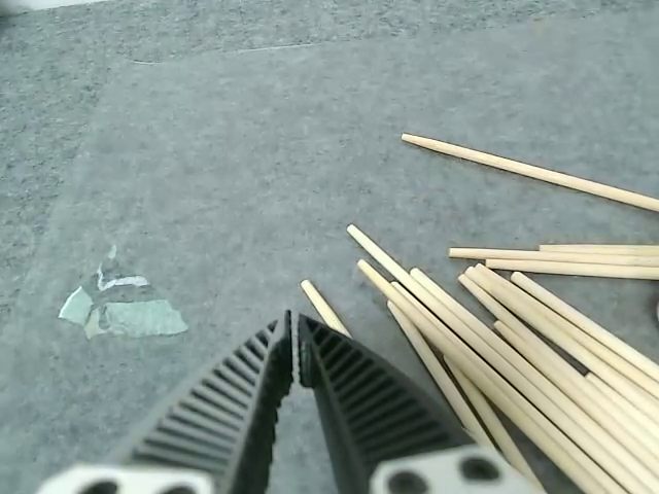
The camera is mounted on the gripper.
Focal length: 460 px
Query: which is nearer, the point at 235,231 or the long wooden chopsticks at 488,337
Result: The long wooden chopsticks at 488,337, by the look of it.
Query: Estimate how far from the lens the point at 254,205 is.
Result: About 262 mm from the camera.
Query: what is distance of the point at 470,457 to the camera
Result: 76 mm or so.
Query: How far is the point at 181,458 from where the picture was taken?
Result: That's 78 mm.
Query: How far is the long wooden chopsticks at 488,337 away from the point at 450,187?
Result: That's roughly 89 mm.
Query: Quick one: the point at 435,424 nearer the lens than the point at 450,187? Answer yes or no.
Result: Yes.
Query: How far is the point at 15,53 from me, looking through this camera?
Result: It's about 380 mm away.
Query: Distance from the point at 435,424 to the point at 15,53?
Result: Just about 447 mm.
